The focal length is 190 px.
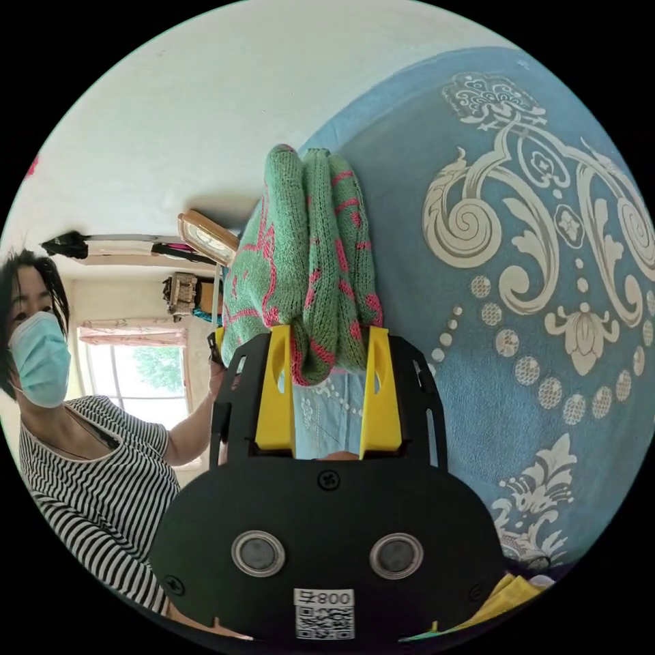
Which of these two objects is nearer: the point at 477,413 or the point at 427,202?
the point at 477,413

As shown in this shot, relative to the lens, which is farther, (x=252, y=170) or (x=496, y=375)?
(x=252, y=170)

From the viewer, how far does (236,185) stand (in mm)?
471

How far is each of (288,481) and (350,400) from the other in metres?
0.18

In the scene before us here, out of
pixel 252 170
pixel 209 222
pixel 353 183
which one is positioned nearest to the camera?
pixel 353 183

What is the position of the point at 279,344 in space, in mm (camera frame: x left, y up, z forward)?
(27, -7, 99)

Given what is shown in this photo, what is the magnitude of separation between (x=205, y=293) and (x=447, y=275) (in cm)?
245.1

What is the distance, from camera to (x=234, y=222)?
719mm

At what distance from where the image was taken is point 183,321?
228.7 cm

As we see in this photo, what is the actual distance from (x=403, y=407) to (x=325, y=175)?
8.34 inches

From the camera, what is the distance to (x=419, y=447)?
2.25 inches

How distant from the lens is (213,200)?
53.8 cm

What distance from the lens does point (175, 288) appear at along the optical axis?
5.456 ft

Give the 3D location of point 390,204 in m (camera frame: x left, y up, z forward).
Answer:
(-0.059, 0.125, 0.159)

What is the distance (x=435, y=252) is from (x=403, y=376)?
10.6cm

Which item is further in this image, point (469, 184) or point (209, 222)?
point (209, 222)

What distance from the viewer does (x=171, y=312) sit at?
1663mm

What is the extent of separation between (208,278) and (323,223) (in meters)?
2.43

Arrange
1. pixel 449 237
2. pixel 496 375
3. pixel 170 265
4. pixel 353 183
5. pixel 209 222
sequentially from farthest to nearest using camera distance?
pixel 170 265 > pixel 209 222 > pixel 353 183 > pixel 449 237 > pixel 496 375

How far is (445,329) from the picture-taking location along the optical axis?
0.13 m

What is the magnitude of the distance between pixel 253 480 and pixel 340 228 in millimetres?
199

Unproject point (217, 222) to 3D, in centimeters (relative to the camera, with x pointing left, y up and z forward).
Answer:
(51.8, 50.0, 70.1)

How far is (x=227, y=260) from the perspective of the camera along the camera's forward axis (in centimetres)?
88.5
